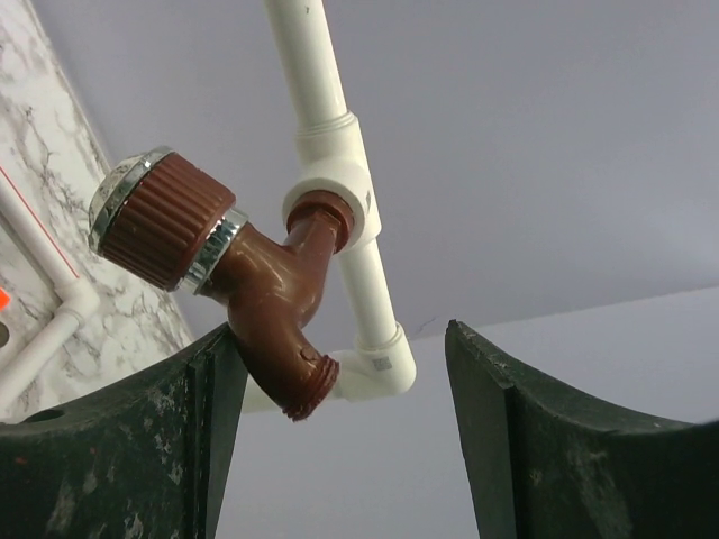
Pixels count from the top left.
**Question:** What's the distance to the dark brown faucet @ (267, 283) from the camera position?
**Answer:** 12.7 centimetres

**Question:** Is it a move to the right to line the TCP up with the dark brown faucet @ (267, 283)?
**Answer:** no

